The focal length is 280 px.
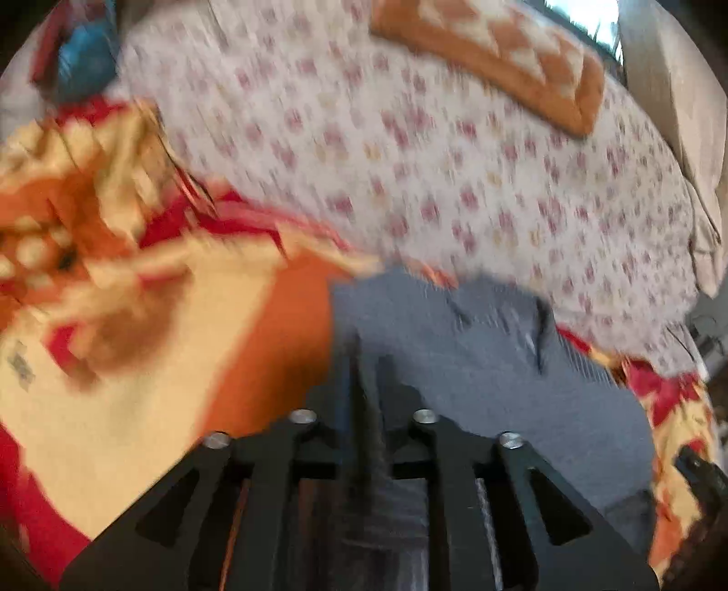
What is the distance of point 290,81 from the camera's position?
0.31m

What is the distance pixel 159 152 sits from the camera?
0.910ft

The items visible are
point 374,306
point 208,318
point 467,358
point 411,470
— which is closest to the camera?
point 411,470

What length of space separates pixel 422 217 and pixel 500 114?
0.703 ft

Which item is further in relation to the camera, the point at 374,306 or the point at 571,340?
the point at 571,340

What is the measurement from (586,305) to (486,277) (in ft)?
0.73

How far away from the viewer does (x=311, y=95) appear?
315mm

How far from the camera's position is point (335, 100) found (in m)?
0.32

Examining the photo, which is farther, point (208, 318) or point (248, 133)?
point (248, 133)

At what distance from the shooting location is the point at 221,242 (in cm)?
26.0

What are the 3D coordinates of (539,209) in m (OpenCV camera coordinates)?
(0.268, -0.132, 0.344)

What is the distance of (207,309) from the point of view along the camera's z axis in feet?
0.62

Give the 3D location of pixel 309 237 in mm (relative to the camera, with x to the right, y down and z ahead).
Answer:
(-59, -70, 318)

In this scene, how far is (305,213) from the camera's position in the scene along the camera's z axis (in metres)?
0.34

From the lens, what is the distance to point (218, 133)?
313mm

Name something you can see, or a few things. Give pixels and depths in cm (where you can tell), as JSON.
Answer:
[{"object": "curtain", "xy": [674, 68]}, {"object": "floral quilt", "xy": [410, 159], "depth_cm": 32.8}, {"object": "grey striped shirt", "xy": [501, 387], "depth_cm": 22.2}, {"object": "orange checked cushion", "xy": [492, 59]}]

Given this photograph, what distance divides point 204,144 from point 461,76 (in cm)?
38.6

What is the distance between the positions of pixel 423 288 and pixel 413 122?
0.755 ft
